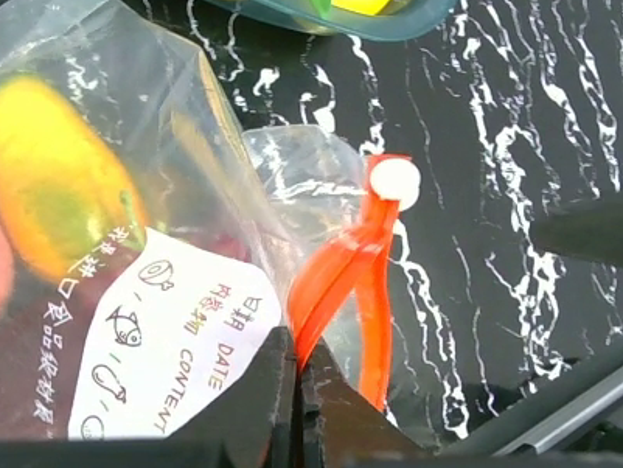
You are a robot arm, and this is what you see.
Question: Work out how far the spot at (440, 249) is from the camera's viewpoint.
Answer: 45.4 centimetres

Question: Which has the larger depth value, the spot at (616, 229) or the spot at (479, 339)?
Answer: the spot at (479, 339)

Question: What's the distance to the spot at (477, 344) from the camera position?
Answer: 46.8 centimetres

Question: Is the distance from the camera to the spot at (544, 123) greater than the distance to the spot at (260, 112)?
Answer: yes

